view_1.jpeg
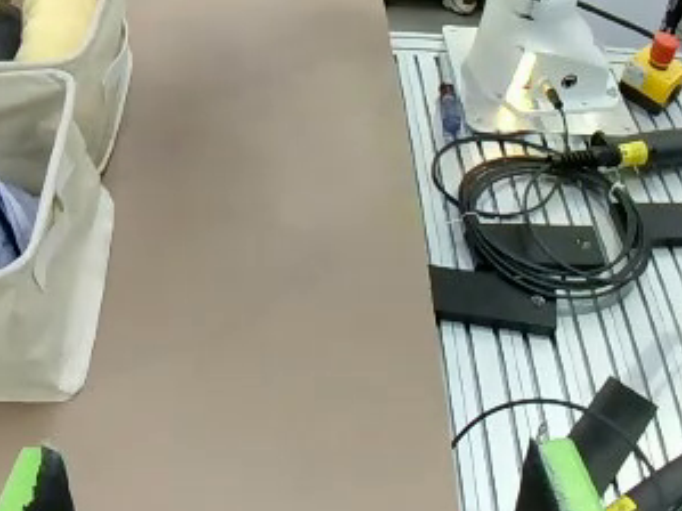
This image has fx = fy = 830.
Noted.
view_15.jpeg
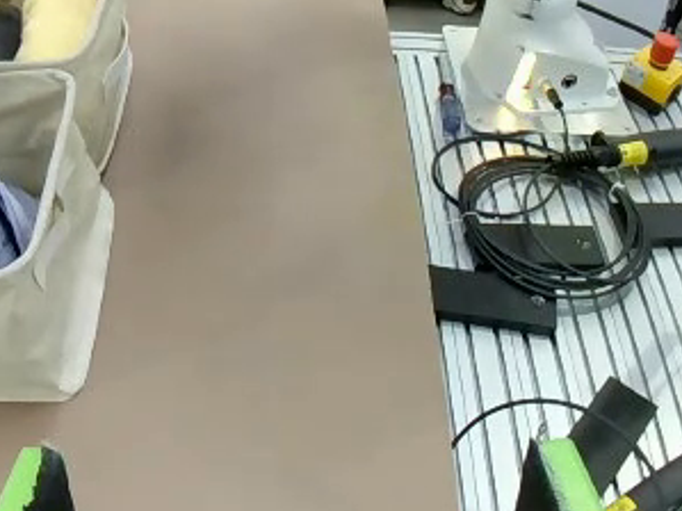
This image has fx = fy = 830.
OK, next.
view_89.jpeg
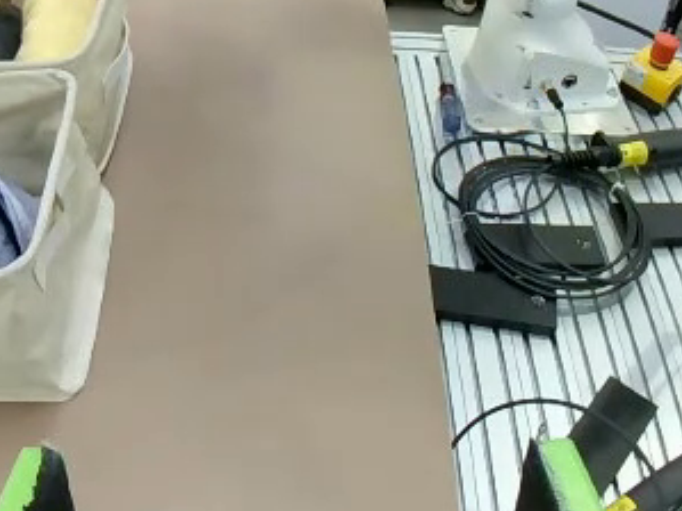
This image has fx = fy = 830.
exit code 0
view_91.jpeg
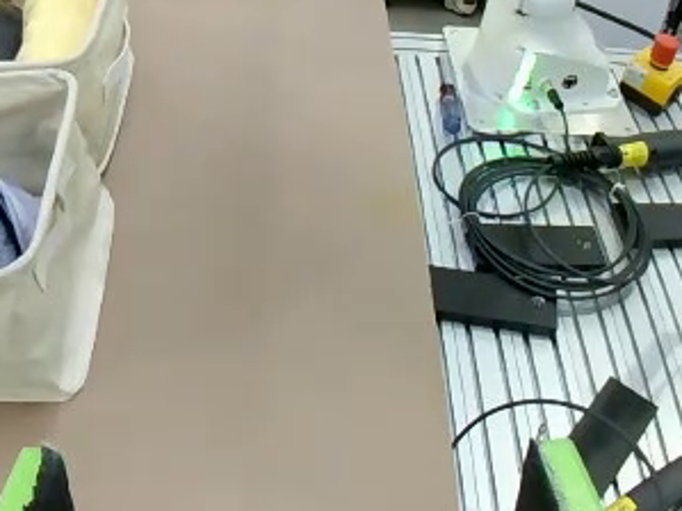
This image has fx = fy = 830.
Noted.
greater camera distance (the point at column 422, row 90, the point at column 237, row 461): the point at column 422, row 90
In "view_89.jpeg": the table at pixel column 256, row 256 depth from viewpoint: 67.3 cm
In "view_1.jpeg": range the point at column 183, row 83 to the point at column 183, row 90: 1.2 cm
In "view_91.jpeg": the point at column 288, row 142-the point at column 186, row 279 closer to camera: the point at column 186, row 279
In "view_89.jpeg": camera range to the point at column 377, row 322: 64.0 cm
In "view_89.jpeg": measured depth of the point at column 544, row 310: 83.7 cm
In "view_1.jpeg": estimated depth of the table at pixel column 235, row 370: 59.9 cm
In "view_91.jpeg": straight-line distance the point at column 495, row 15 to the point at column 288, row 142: 39.8 cm
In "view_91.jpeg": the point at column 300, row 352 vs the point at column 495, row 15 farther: the point at column 495, row 15
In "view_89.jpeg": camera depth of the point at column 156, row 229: 68.3 cm
